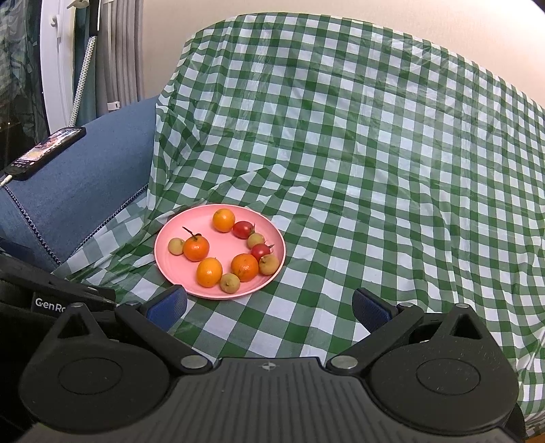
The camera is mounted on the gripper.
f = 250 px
### Depth estimate for the checked cloth at pixel (x=375, y=170), please. Use a full sentence.
The distance from the camera to the checked cloth at pixel (x=375, y=170) is 56.5 centimetres.

### How far is the stem at pixel (x=198, y=234) away from the checked cloth at pixel (x=375, y=170)? Reply in plain English.
Straight-line distance, the stem at pixel (x=198, y=234) to the checked cloth at pixel (x=375, y=170): 43.3 centimetres.

### what depth is the point at (x=124, y=95) at
Use a full sentence.
The point at (x=124, y=95) appears at a camera distance of 81.4 centimetres.

### Quick check: how far is the point at (x=445, y=85) from the point at (x=271, y=288)? Use a full sentence.
A straight line from the point at (x=445, y=85) to the point at (x=271, y=288) would be 70.8 centimetres long.

### How much distance separates the camera from the point at (x=445, y=85)? Use a full sentence.
The z-distance from the camera to the point at (x=445, y=85) is 50.4 centimetres.

### Figure out whether the stem at pixel (x=198, y=234) or the point at (x=363, y=241) is nearer the camera. Use a full sentence.
In the depth comparison of the point at (x=363, y=241) and the stem at pixel (x=198, y=234), the closer one is the stem at pixel (x=198, y=234).

### At what distance from the camera does the point at (x=271, y=288) appear? Tell me briefly.
The point at (x=271, y=288) is at a depth of 35.6 centimetres.

